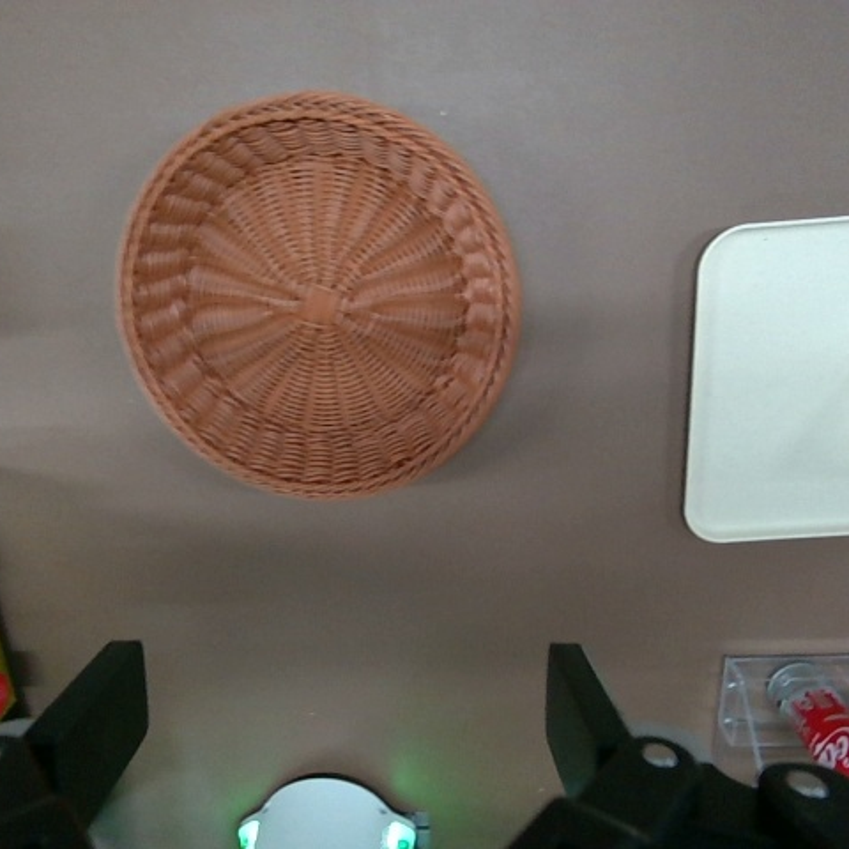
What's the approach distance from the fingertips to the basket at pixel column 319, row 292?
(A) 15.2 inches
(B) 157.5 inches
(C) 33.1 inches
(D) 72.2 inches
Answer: A
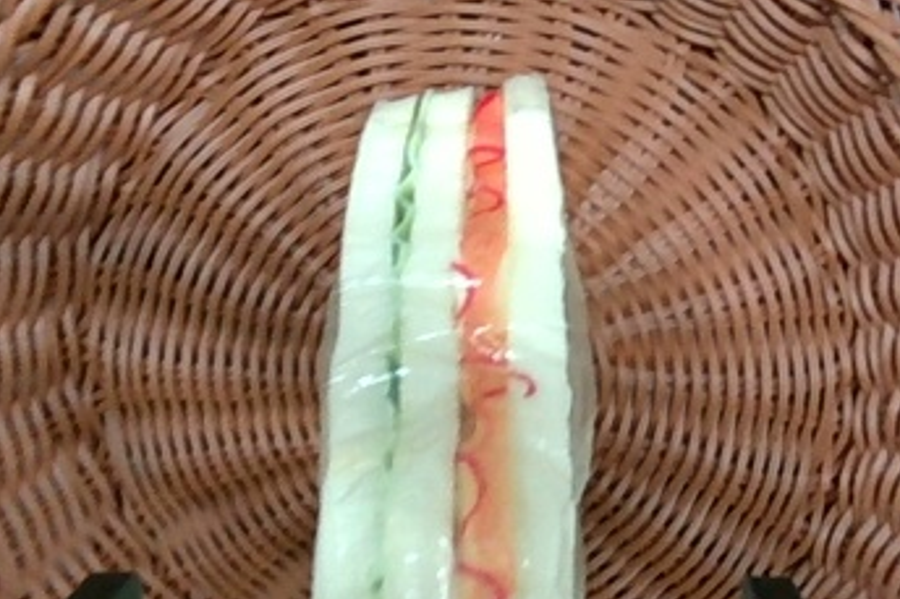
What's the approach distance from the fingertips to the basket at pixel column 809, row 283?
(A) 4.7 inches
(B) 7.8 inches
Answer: A
